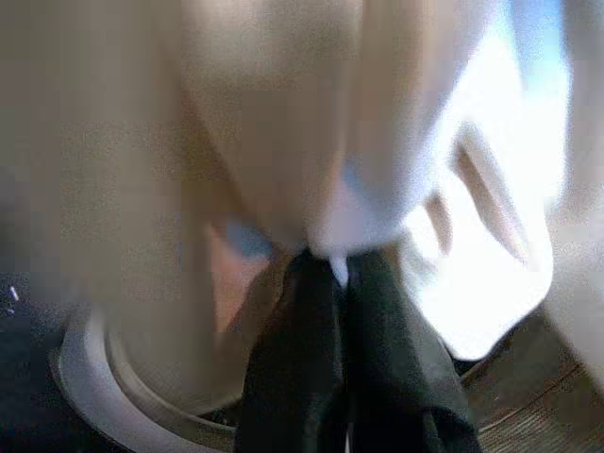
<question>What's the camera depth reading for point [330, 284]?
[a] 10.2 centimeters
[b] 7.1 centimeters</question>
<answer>[b]</answer>
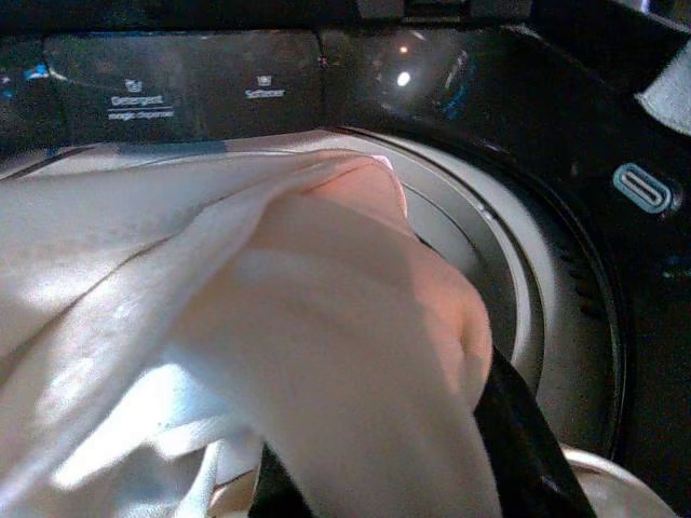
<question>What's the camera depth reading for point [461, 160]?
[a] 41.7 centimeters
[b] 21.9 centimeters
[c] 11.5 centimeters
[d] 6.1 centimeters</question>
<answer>[a]</answer>
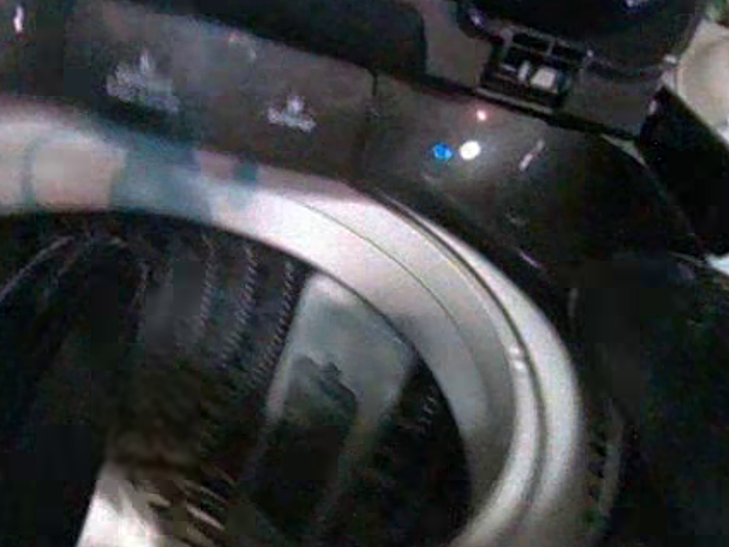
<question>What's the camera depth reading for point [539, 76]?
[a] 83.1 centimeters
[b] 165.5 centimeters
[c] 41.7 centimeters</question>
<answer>[c]</answer>
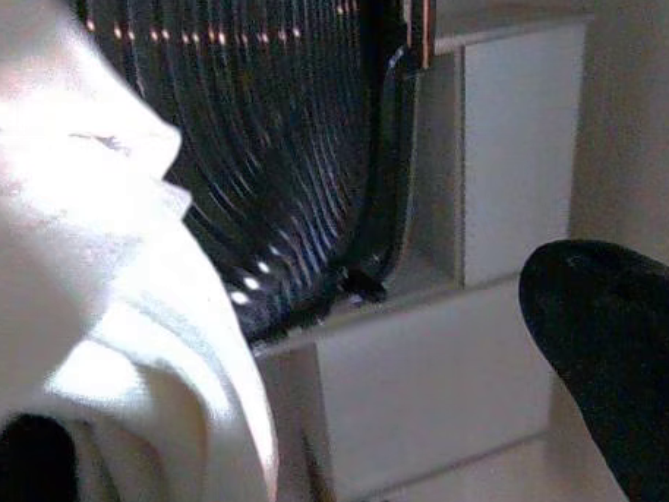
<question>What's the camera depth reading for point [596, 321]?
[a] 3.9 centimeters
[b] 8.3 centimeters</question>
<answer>[b]</answer>
